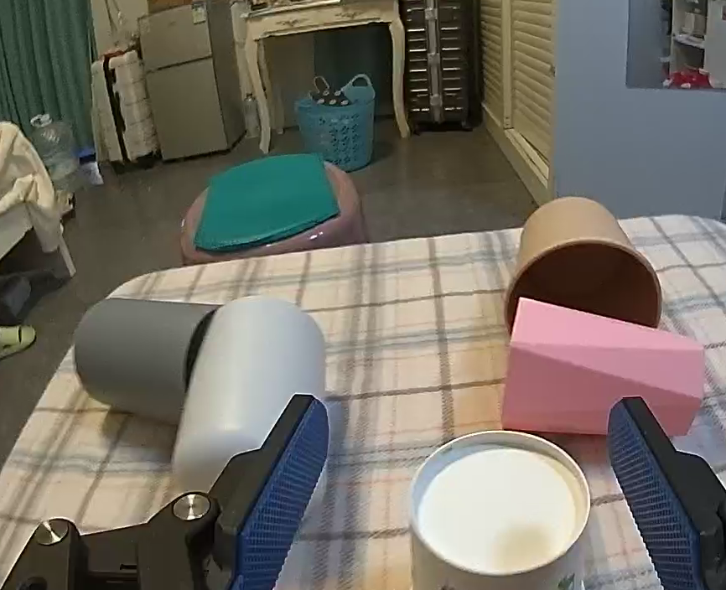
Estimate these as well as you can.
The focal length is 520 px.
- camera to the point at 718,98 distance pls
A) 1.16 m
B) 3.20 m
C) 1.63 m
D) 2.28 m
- A) 1.16 m
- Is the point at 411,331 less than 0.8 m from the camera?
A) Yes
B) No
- A) Yes
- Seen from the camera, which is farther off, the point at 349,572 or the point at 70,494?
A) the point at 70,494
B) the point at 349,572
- A) the point at 70,494
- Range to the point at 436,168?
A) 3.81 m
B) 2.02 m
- B) 2.02 m
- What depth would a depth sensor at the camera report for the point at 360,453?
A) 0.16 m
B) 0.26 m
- B) 0.26 m
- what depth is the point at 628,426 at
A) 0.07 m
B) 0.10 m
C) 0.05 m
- B) 0.10 m
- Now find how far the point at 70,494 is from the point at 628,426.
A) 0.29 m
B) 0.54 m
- A) 0.29 m
